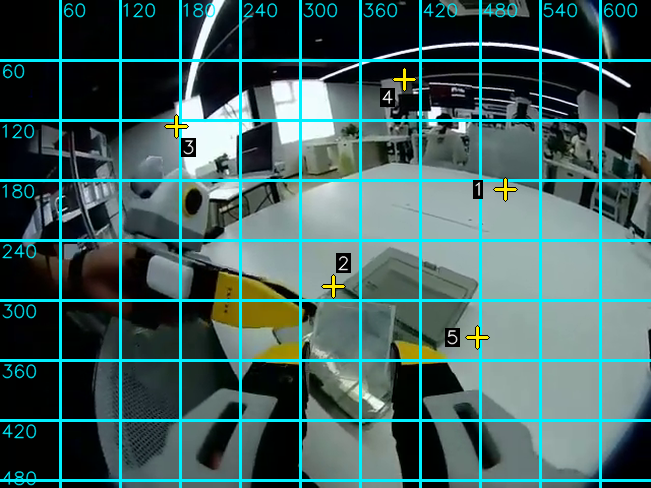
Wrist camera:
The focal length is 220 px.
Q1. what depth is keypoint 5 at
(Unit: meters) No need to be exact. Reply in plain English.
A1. Maybe 0.2m.

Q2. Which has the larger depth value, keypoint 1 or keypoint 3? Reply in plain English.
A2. Keypoint 3 lies farther out.

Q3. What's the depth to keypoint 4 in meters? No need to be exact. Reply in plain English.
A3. 4.4m or so.

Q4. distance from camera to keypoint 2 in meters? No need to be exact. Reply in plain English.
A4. About 0.4m from the camera.

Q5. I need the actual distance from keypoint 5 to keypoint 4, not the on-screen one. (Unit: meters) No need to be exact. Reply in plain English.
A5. approx 6.6m

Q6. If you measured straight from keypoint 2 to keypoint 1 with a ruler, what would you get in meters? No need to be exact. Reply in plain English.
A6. Looks like 0.8m.

